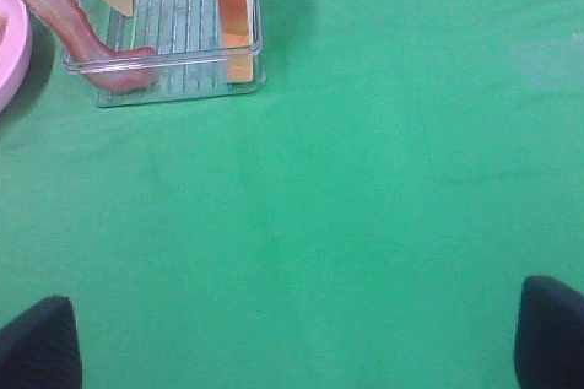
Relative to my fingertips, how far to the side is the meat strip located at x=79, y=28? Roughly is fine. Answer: It's 135 millimeters left.
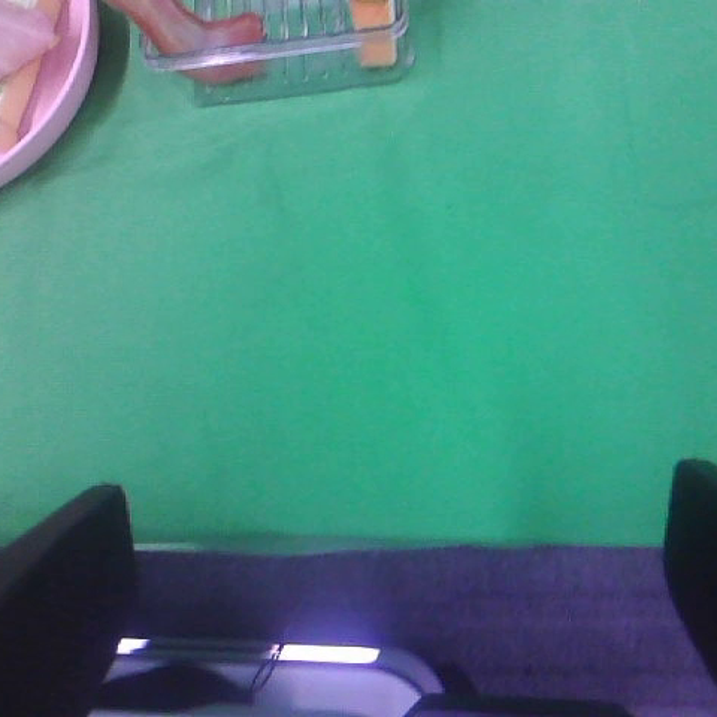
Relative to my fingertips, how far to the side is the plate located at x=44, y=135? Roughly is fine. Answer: It's 175 millimeters left.
